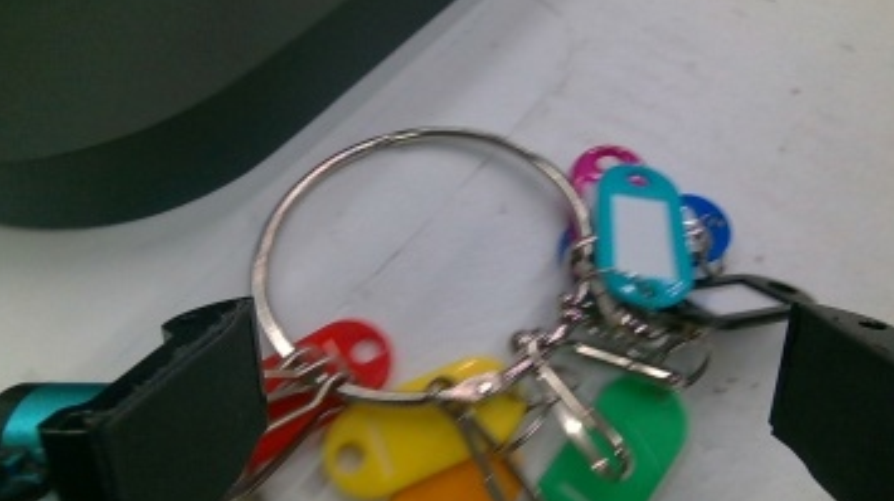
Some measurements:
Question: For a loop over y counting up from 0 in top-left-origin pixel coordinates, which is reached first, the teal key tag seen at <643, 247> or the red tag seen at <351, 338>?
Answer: The teal key tag

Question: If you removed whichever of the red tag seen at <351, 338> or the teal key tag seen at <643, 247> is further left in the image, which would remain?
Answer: The teal key tag

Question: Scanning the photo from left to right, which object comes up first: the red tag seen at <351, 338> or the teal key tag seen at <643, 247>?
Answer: The red tag

